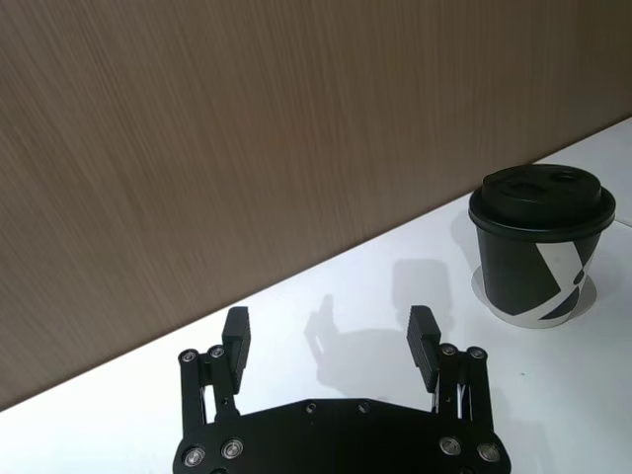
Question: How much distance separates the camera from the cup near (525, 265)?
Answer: approximately 0.260 m

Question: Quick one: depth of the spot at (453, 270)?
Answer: approximately 0.374 m

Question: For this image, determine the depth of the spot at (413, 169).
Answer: approximately 0.451 m

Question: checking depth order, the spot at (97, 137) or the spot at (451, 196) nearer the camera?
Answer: the spot at (97, 137)

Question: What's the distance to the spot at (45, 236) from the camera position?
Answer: approximately 0.308 m

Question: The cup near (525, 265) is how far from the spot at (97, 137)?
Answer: approximately 0.327 m

